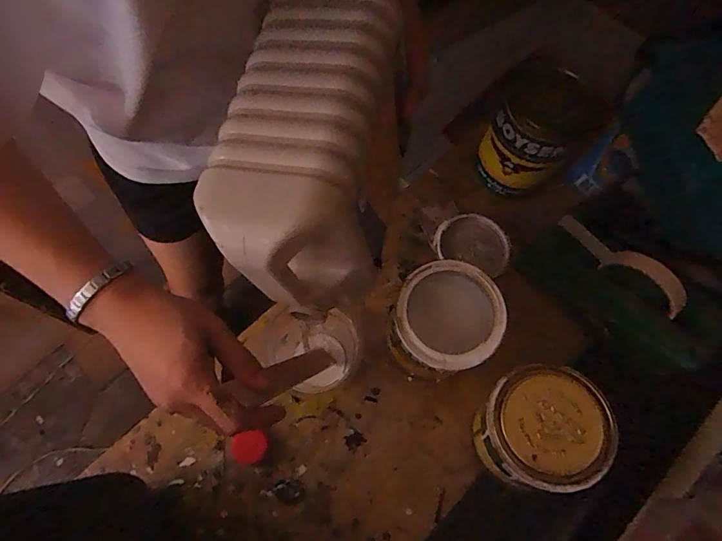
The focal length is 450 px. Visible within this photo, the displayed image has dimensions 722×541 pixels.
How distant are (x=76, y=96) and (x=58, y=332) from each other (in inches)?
37.22

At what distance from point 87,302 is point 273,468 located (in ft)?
0.91

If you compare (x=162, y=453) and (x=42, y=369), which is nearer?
(x=162, y=453)

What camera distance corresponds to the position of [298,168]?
0.901ft

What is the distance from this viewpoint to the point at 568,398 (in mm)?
388

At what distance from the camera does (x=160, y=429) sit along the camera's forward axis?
49.6 cm

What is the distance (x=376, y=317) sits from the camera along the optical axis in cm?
54.2

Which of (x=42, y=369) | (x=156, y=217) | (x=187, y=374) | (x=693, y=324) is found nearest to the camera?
(x=187, y=374)

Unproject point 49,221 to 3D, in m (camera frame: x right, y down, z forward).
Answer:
(-0.228, -0.036, 0.326)

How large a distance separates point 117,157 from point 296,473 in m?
0.41

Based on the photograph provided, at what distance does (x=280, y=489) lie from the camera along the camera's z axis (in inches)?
19.00

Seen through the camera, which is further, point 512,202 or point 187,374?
point 512,202

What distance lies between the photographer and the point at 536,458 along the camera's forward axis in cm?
36.8

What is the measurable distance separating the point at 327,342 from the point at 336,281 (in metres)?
0.19

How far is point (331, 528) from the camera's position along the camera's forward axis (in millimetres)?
473

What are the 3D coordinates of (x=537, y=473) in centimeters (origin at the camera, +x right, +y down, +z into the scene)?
(14.5, 16.6, 36.4)

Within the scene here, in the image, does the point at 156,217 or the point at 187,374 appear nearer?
the point at 187,374

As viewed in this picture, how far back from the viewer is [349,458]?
496 mm

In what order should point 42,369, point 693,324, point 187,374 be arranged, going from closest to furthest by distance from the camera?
point 187,374 < point 693,324 < point 42,369

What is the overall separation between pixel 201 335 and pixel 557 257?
15.25 inches

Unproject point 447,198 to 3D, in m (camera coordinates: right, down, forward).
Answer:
(0.115, -0.097, 0.595)

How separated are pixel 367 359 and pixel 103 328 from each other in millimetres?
287

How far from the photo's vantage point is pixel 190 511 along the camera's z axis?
0.47m
